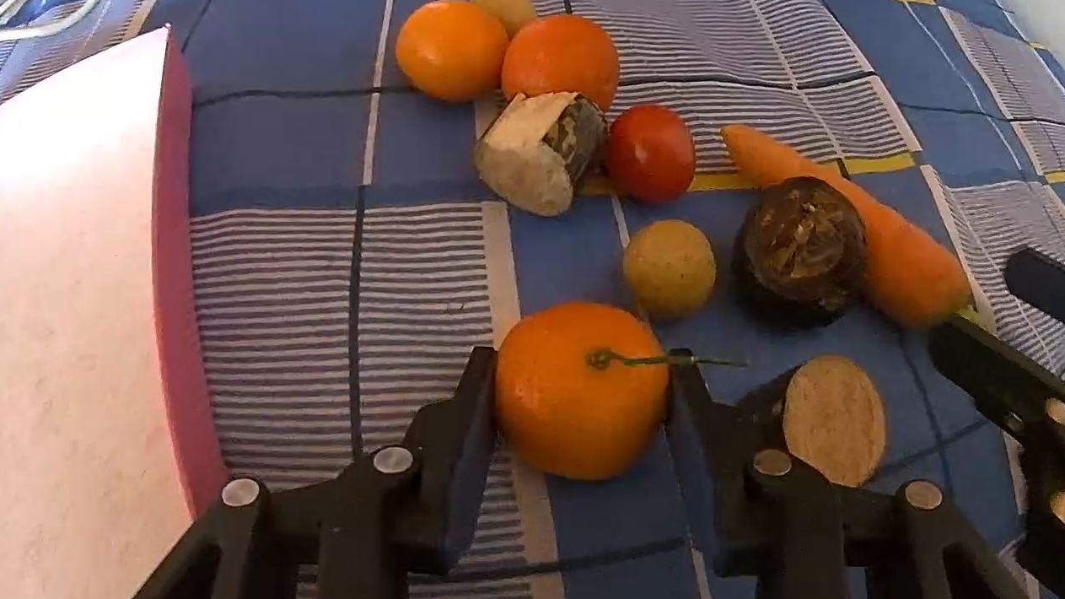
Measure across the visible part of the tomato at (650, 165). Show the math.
Physical span ≈ 3.0 cm
Opposite edges: (650, 105), (650, 202)
Apparent span = 202 − 105 = 97 px
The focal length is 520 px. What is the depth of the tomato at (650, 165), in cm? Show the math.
Depth = focal length × physical span ÷ apparent span = 520 × 3.0 ÷ 97 = 16.1 cm
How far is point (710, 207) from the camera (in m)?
0.169
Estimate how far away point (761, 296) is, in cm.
13.9
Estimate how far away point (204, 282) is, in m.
0.123
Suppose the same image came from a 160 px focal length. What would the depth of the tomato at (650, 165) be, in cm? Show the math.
Depth = focal length × physical span ÷ apparent span = 160 × 3.0 ÷ 97 = 4.9 cm
